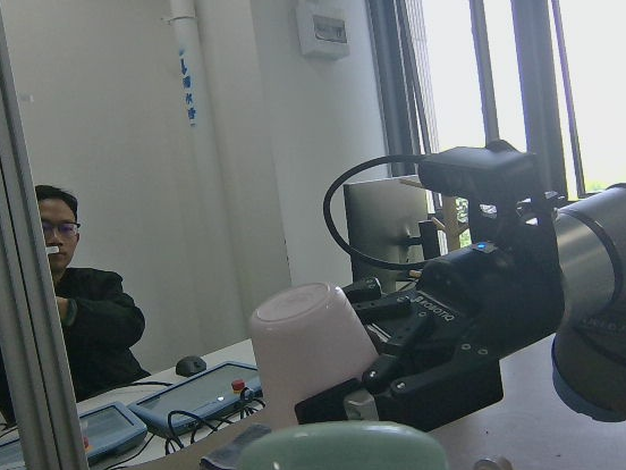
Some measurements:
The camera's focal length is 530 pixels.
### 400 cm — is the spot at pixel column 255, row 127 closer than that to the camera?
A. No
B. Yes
B

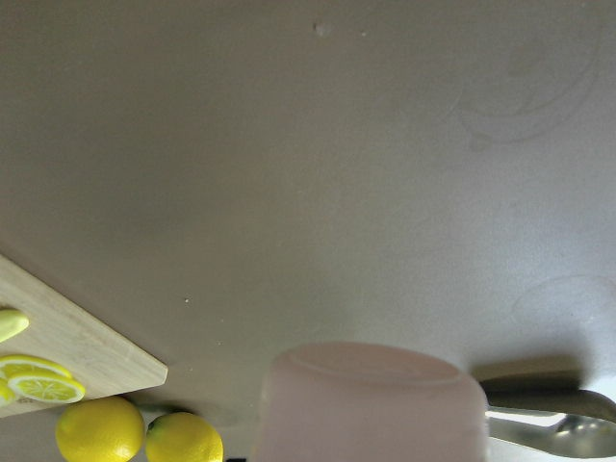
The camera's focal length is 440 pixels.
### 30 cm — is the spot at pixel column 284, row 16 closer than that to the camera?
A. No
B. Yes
B

